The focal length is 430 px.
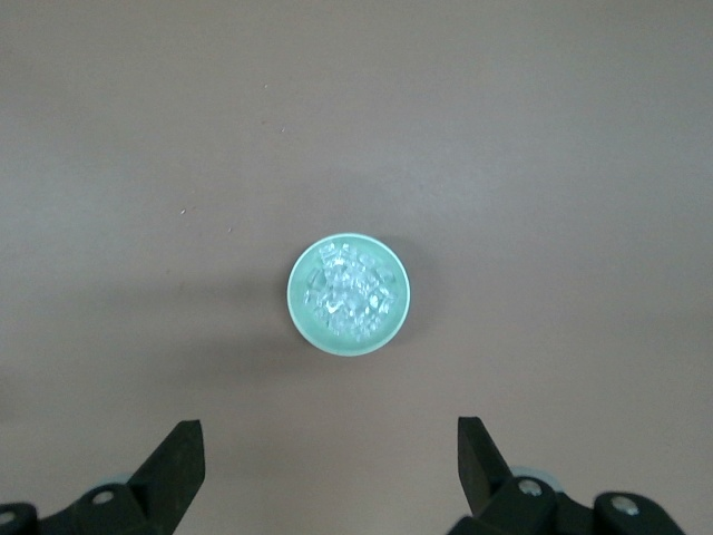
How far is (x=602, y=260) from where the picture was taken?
0.515 m

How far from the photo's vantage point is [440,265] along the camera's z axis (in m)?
0.518

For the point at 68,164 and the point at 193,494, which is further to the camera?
the point at 68,164

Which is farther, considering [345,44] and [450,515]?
[450,515]

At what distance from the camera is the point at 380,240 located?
0.516 meters

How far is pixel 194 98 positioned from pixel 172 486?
1.576 ft

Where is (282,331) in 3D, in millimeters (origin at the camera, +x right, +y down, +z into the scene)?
(-94, 76, 528)

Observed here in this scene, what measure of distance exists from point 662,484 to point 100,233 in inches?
30.19

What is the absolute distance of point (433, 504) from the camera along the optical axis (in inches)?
21.59

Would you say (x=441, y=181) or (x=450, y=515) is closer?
(x=441, y=181)

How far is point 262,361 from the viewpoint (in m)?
0.532

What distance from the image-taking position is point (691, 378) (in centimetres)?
52.9

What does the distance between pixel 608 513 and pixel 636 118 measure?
1.767 ft

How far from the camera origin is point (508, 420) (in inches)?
21.11

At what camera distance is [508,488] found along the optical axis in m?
0.104

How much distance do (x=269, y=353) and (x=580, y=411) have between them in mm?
395

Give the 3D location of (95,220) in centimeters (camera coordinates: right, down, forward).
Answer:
(-31.9, -5.9, 51.7)

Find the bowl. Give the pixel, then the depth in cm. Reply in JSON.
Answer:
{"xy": [300, 301], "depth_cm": 48.6}
